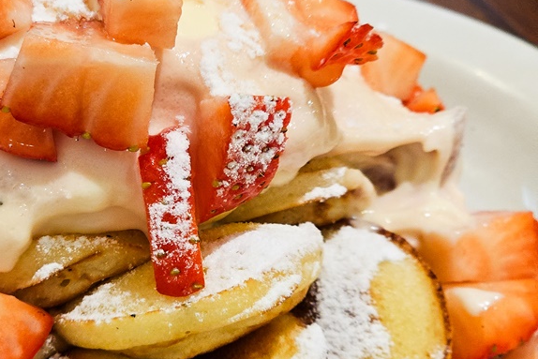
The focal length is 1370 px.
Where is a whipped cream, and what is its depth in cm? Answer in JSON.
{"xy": [107, 181], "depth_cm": 26.9}
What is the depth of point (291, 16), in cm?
29.1
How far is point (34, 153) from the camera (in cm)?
26.7
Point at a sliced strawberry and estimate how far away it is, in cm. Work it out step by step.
Position in the image: (171, 212)
Edges: (163, 130), (179, 296)
Span in the image = sqrt((179 - 163)^2 + (296 - 130)^2) = 167 px
Actual span: about 3.2 cm
Distance = focal length * actual span / span in the image = 1370 * 3.2 / 167 = 26.3 cm
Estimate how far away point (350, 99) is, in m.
0.306
